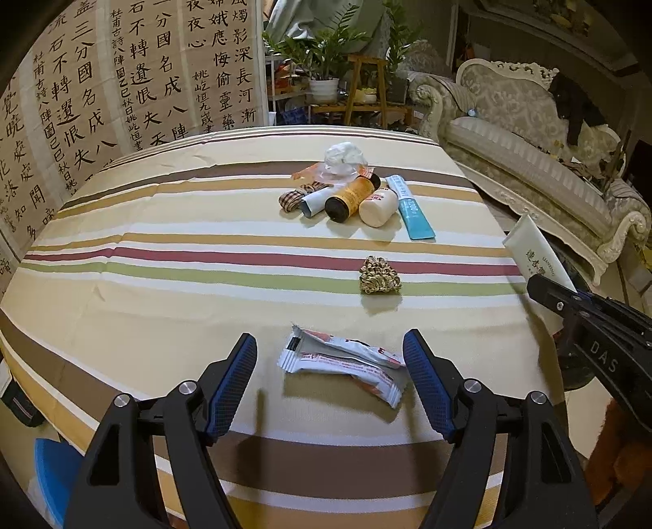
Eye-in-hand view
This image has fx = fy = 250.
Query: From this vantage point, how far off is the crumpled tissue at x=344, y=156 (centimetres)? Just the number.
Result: 23.7
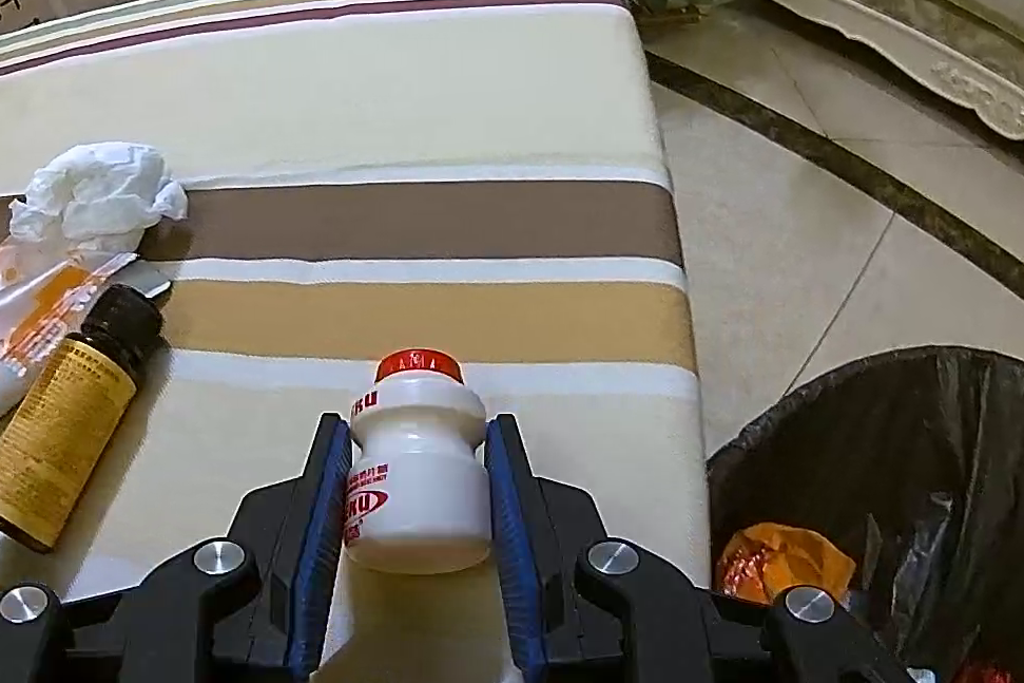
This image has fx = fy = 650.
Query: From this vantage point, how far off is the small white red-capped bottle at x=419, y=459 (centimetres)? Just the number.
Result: 10.4
